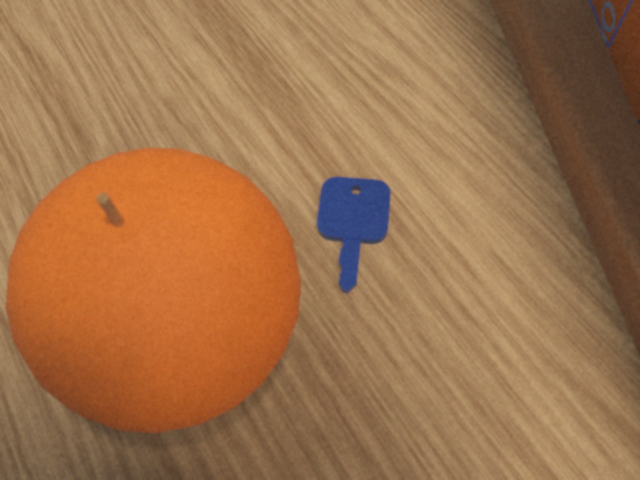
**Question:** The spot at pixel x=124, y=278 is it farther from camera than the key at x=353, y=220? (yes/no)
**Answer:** no

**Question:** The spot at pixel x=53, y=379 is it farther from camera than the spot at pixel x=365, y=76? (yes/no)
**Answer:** no

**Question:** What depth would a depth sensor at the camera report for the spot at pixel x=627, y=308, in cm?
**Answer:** 18.6 centimeters

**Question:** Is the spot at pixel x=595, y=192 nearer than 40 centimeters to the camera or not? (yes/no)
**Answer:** yes

